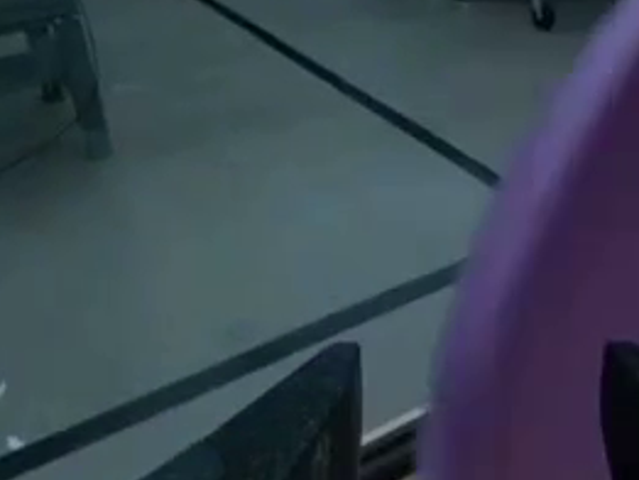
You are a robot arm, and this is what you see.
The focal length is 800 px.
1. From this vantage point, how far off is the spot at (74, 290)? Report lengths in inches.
84.2 inches.
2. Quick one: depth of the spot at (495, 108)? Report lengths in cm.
296.9 centimetres, roughly.
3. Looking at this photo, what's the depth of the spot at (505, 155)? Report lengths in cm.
265.7 centimetres from the camera.
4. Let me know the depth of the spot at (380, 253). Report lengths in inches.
Somewhere near 86.7 inches.
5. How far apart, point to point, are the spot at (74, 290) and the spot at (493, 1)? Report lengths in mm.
~2839 millimetres
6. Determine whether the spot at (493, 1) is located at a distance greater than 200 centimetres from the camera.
Yes.
